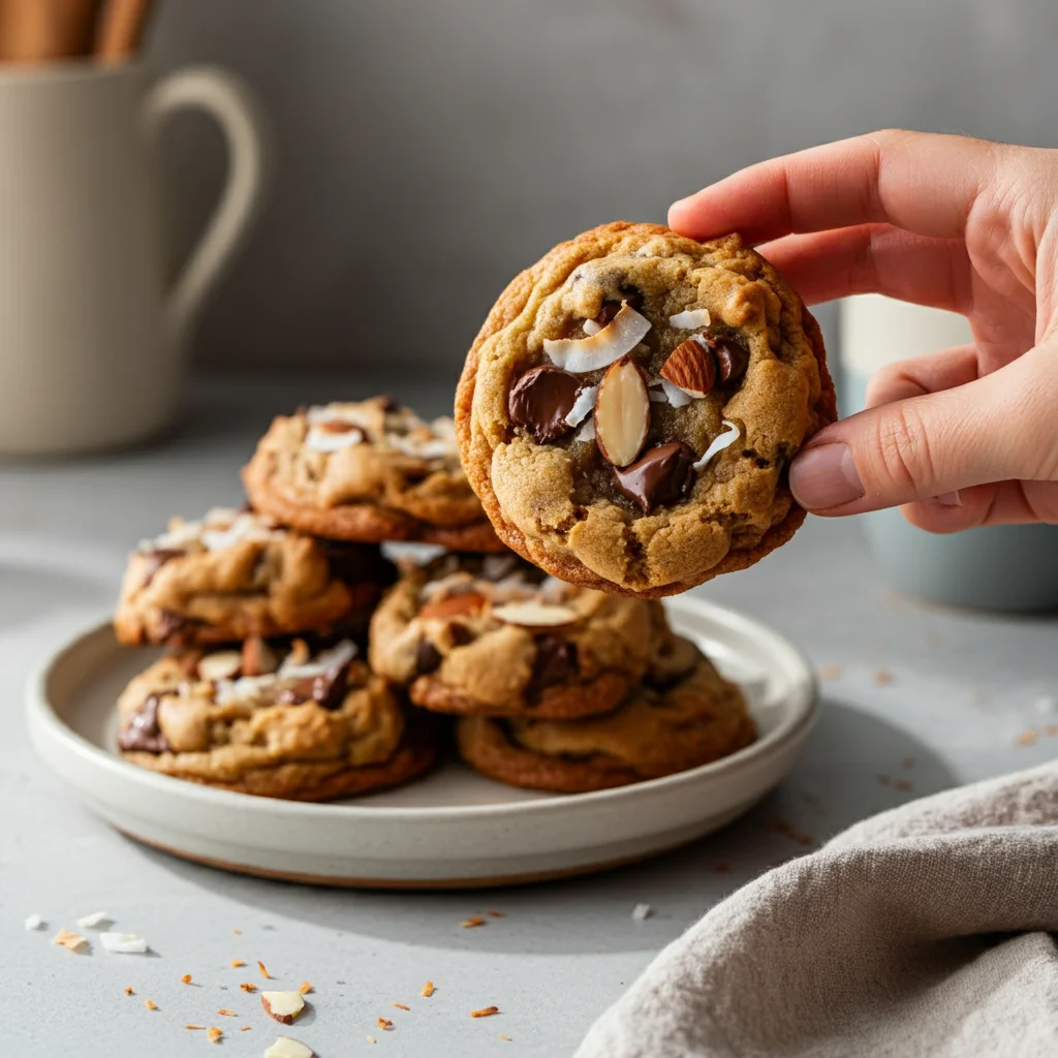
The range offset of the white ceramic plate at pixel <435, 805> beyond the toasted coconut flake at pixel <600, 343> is 10.5 cm.
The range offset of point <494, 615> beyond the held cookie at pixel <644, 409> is 11.1 cm.
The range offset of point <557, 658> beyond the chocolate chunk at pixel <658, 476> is 9.6 cm.
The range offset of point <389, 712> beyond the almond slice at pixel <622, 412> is 11.3 cm.
